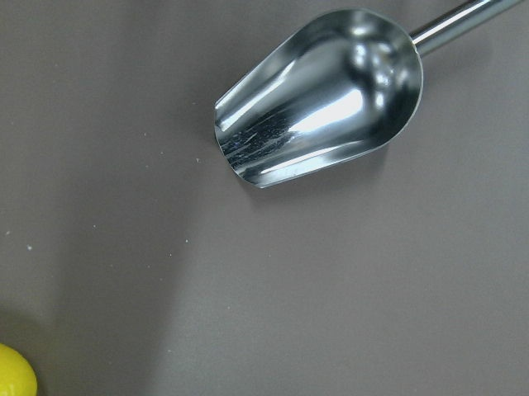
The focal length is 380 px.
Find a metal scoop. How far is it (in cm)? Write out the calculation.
Position in the image: (322, 91)
Edge pixels: (316, 18), (407, 121)
Apparent size = √((407 - 316)² + (121 - 18)²) = 137 px
Real size ≈ 9.3 cm
Distance = focal length · real size / apparent size = 380 · 9.3 / 137 = 25.8 cm
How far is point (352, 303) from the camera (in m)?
0.302
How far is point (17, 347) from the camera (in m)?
0.293
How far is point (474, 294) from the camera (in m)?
0.305
